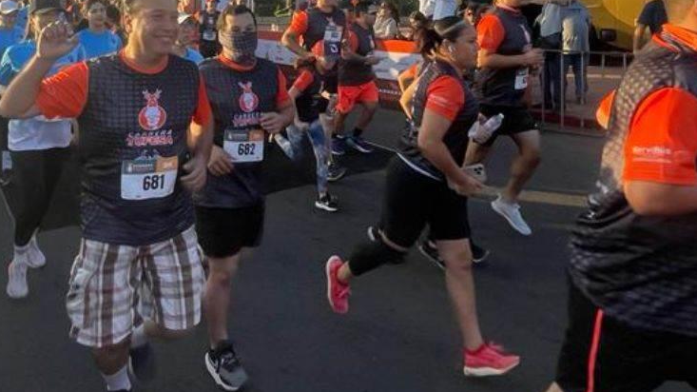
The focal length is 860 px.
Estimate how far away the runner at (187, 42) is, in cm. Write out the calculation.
Edges: (187, 14), (196, 64)
Real size ≈ 35.0 cm
Size in the image = √((196 - 187)² + (64 - 14)²) = 51 px
Distance = focal length × real size / size in the image = 860 × 35.0 / 51 = 590.2 cm
